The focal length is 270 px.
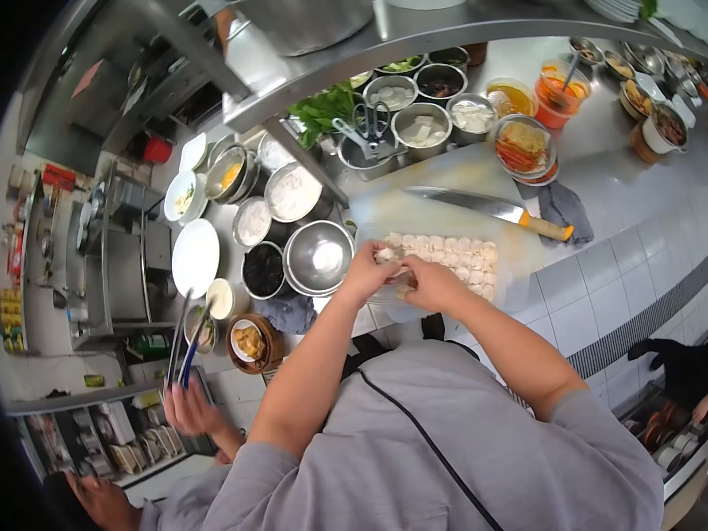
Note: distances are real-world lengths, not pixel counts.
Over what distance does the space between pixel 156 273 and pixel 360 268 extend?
2079mm

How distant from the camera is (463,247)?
1.789ft

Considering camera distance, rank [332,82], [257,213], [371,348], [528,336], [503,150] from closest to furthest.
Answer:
1. [332,82]
2. [528,336]
3. [503,150]
4. [257,213]
5. [371,348]

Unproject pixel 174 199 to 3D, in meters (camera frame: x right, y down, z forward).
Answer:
(-0.710, -0.247, 0.870)

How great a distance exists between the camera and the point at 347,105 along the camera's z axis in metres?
0.647

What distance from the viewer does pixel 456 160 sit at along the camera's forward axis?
0.598 meters

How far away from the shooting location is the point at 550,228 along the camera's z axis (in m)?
0.490

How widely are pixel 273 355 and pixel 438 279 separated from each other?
1.523ft

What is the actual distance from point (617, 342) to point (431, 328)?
124.1 centimetres

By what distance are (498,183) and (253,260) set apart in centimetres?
62.2

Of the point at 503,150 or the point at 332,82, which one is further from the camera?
the point at 503,150

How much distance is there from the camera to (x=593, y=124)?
1.608 ft

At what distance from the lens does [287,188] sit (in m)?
0.677

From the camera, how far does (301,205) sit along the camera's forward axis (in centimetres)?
67.8

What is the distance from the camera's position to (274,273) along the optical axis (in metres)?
0.621

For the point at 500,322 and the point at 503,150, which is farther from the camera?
the point at 503,150

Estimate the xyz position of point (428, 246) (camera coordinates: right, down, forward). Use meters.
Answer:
(0.157, -0.040, 0.564)

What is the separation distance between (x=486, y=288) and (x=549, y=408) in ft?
0.970

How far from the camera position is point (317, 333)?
0.418 meters

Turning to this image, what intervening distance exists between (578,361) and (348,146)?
1.674m

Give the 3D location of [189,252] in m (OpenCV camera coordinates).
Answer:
(-0.548, -0.039, 0.780)

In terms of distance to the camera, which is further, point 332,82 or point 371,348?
point 371,348

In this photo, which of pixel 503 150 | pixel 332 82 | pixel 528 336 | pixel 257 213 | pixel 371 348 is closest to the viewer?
pixel 332 82
